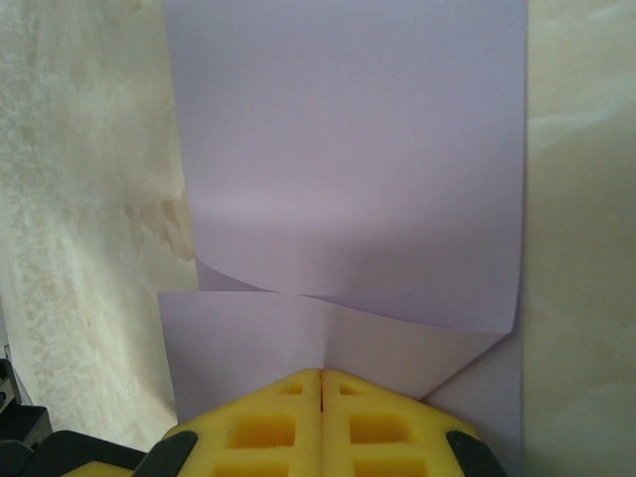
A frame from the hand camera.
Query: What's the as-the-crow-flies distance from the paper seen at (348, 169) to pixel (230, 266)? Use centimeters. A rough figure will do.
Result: 5 centimeters.
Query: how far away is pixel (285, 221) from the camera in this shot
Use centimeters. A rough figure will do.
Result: 10 centimeters.
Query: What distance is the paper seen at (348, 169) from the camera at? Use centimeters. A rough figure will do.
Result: 8 centimeters.
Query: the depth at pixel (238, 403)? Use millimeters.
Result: 73 millimeters.
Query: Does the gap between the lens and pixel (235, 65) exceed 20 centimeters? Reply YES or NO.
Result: NO.
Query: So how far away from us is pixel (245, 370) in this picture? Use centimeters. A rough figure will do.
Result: 12 centimeters.
